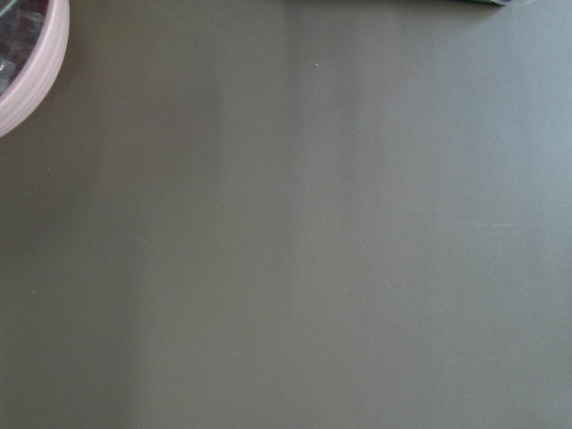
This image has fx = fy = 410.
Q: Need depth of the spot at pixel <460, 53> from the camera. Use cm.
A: 34.6 centimetres
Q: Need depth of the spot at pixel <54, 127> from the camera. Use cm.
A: 29.8 centimetres
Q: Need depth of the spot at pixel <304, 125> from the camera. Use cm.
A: 32.5 centimetres
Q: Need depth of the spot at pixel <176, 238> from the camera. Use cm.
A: 30.8 centimetres
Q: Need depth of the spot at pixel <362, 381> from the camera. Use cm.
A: 32.6 centimetres
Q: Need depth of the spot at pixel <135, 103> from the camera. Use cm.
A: 30.6 centimetres
